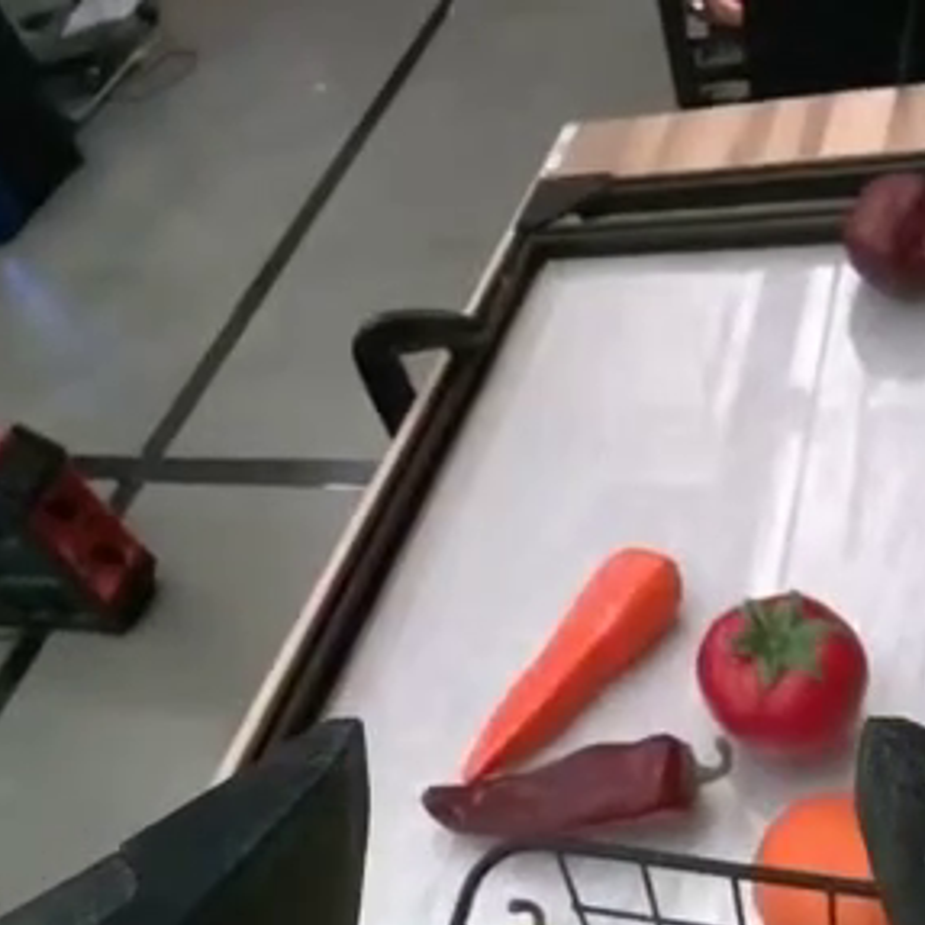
Input: If the red pepper at (610, 784) were nudged slightly to the right from the camera's view, would the red pepper at (610, 784) and the red apple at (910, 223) end up further apart or closer together?
Output: Closer together
Input: Is the orange at (810, 842) neither left of the centre nor in the exact middle of the photo?
Output: Yes
Input: Would the red pepper at (610, 784) be on the left or right hand side of a person looking over the camera's shoulder?
Output: Right
